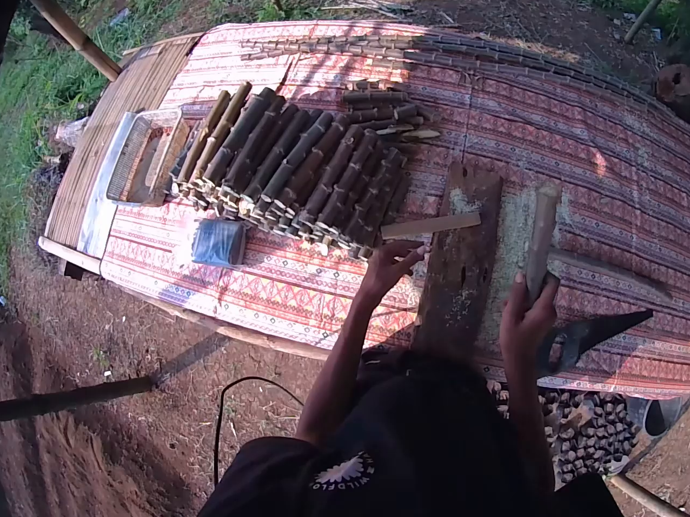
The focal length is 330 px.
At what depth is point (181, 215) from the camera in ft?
2.628

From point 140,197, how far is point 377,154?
0.723 metres

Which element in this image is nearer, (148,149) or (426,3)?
(148,149)

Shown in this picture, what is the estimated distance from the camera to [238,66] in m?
0.878

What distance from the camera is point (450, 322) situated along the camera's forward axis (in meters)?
0.624

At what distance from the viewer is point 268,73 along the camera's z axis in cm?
85.2

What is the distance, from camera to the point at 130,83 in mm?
1004

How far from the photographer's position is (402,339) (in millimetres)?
655

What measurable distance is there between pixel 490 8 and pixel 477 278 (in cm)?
262.8

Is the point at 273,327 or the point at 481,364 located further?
the point at 273,327

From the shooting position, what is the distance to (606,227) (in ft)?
2.013

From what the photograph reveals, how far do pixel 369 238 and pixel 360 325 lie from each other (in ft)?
0.680

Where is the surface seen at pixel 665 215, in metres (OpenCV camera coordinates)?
(0.869, -0.130, 0.582)

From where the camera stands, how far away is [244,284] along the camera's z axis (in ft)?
2.408

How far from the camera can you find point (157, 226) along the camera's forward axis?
32.21 inches

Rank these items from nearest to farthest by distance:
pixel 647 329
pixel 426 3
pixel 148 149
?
pixel 647 329
pixel 148 149
pixel 426 3

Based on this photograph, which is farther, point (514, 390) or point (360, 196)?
point (360, 196)

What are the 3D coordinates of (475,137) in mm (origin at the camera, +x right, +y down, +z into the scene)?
(302, -290, 705)

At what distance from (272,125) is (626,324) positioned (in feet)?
2.961

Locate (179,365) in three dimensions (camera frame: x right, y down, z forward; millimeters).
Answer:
(-926, 571, 1592)

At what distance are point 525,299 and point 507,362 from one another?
0.304ft

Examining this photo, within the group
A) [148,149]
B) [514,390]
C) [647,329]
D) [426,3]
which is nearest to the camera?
[514,390]

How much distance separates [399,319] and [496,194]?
1.117ft
